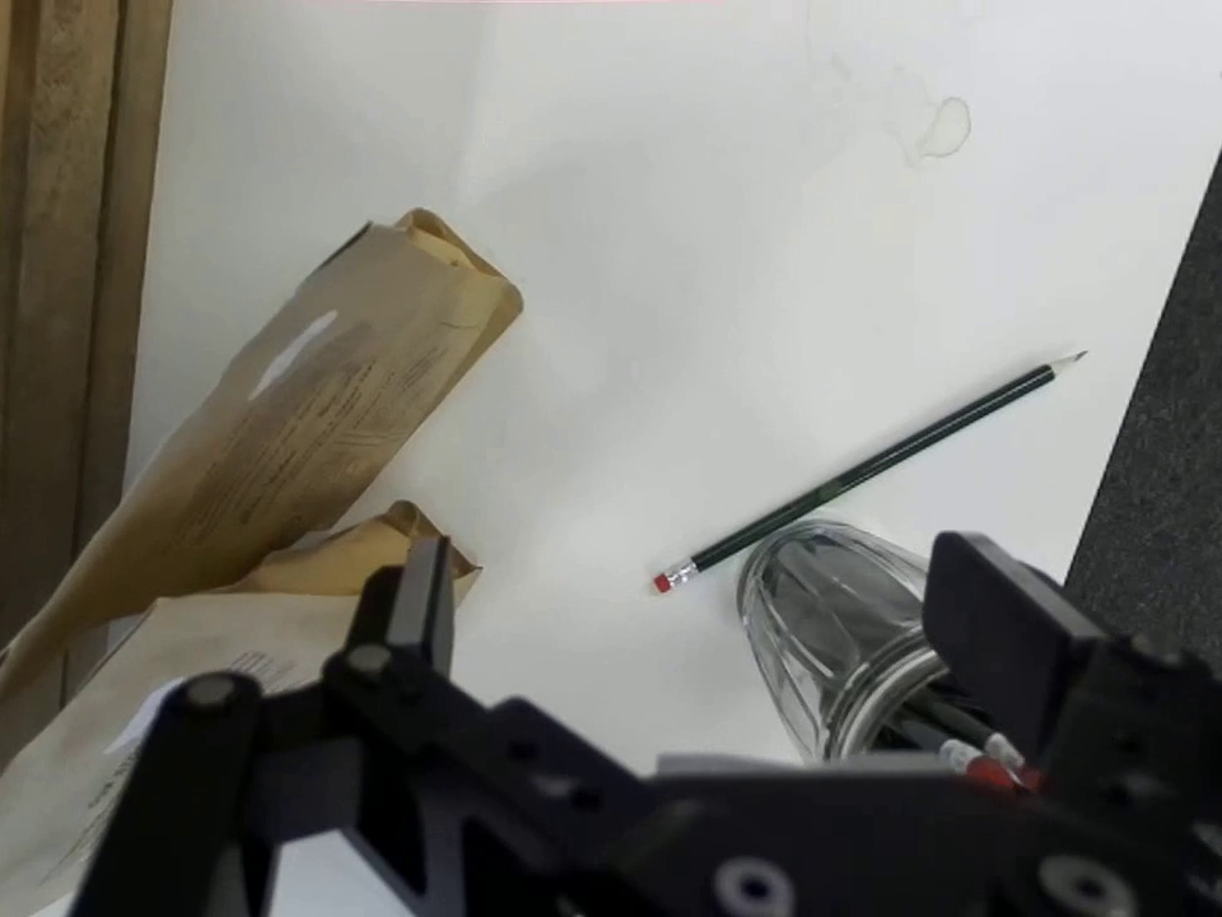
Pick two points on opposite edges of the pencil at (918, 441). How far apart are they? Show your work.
Real size ≈ 19.1 cm
Opposite edges: (655, 587), (1084, 350)
Apparent size = √((1084 − 655)² + (587 − 350)²) = 490 px
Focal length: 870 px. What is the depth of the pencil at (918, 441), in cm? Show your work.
Distance = focal length × real size ÷ apparent size = 870 × 19.1 ÷ 490 = 33.9 cm
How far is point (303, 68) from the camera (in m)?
0.323
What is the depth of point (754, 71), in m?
0.322
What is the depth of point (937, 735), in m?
0.203
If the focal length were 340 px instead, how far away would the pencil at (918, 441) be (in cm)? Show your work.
Distance = focal length × real size ÷ apparent size = 340 × 19.1 ÷ 490 = 13.3 cm
